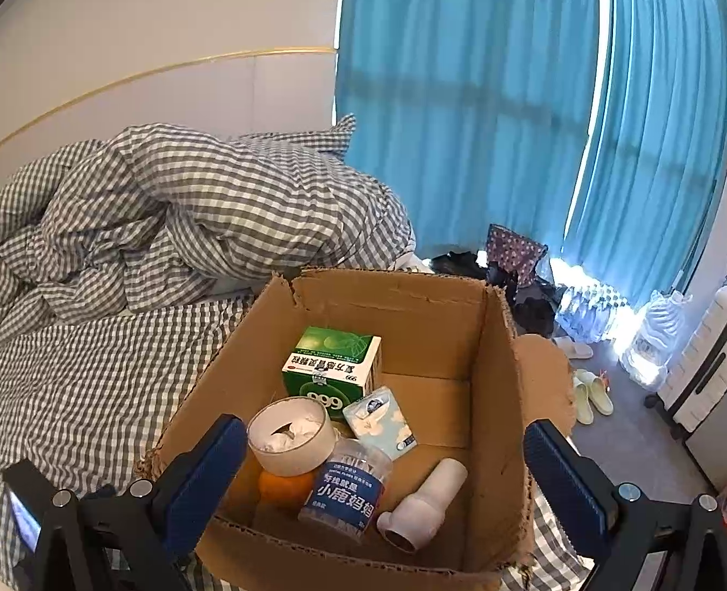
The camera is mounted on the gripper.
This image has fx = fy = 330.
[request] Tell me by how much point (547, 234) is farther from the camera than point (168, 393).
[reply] Approx. 156.1 cm
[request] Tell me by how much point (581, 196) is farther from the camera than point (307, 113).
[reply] Approx. 55.7 cm
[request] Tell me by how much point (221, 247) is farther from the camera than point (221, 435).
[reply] Approx. 33.2 cm
